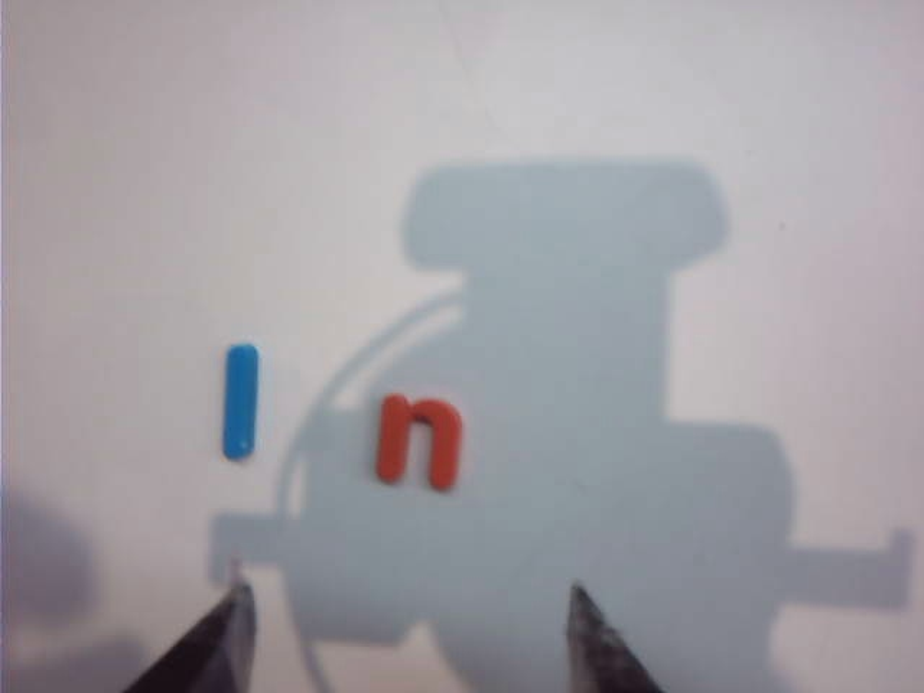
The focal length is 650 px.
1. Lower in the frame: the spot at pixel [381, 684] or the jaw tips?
the spot at pixel [381, 684]
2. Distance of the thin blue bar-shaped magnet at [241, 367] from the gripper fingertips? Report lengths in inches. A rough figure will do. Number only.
4
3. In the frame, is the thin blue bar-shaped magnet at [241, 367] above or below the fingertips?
above
